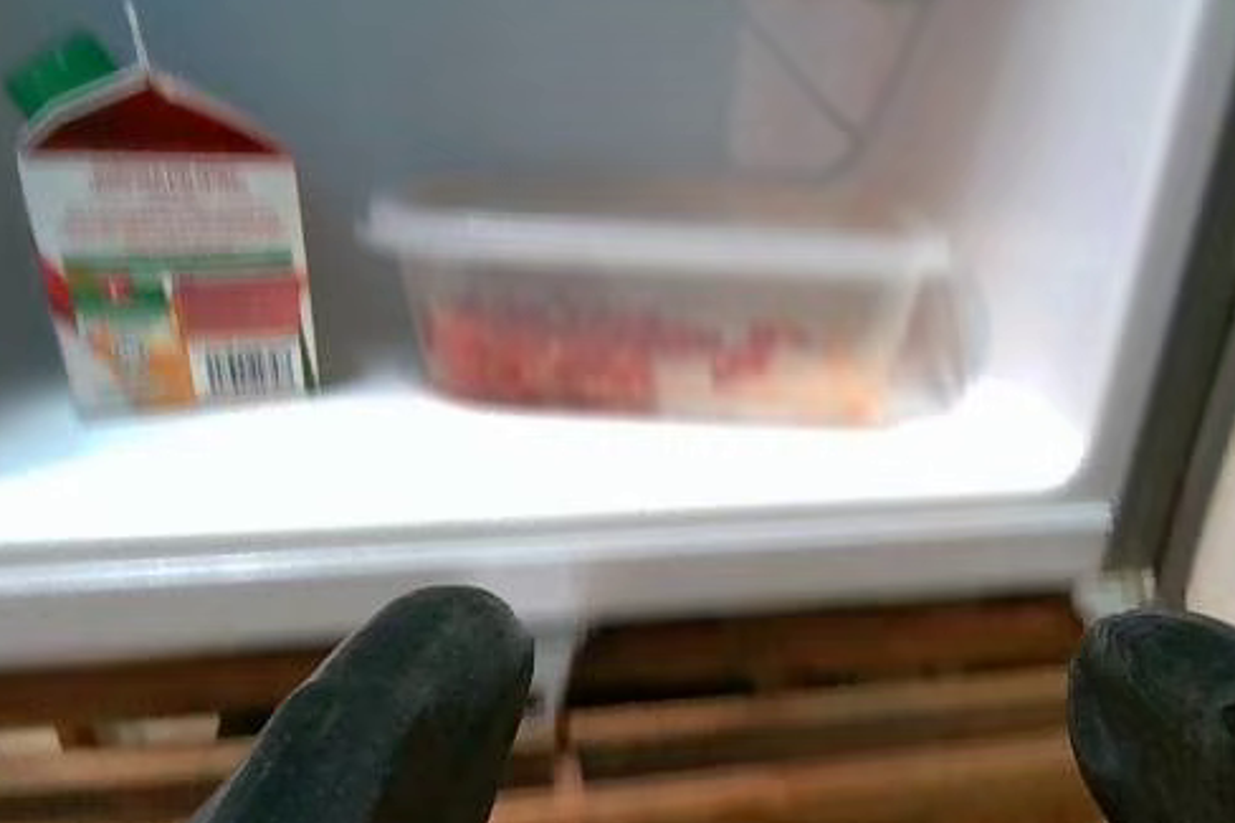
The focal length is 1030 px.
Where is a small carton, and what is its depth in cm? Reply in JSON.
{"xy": [163, 203], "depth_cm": 28.5}
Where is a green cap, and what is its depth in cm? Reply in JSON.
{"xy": [77, 59], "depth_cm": 28.3}
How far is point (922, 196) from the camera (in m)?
0.394
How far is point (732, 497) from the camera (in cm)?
28.8
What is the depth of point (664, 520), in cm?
28.0
